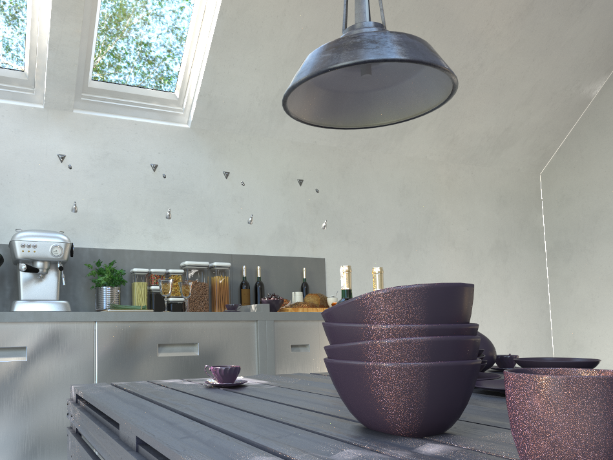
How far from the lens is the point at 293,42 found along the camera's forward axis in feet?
12.8

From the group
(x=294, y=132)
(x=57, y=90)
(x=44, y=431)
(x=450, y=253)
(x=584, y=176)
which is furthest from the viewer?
(x=584, y=176)

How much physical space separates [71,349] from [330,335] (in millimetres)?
2362

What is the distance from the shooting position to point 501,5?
4370 millimetres

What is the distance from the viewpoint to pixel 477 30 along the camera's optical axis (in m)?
4.42

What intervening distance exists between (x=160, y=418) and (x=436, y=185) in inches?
173

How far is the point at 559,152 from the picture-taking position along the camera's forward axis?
556 centimetres

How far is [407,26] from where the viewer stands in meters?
4.17

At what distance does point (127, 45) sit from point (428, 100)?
264cm

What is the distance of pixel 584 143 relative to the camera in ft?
17.6

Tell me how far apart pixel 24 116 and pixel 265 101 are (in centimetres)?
162

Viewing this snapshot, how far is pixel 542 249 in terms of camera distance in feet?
18.3

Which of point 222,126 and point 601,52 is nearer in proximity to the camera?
point 222,126

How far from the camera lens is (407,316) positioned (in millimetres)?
764

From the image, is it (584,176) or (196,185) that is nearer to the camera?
(196,185)

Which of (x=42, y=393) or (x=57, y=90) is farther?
(x=57, y=90)

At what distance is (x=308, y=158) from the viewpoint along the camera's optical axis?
4.42m

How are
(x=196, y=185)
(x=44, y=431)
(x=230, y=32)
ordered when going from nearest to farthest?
(x=44, y=431)
(x=230, y=32)
(x=196, y=185)

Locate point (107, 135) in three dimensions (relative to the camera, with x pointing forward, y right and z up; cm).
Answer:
(365, -130, 62)

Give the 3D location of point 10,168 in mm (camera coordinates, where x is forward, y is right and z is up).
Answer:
(3299, -1802, 386)

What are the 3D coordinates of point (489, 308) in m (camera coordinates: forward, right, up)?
(5.12, 1.56, -0.69)

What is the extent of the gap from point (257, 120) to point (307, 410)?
332 cm

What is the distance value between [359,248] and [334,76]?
118 inches
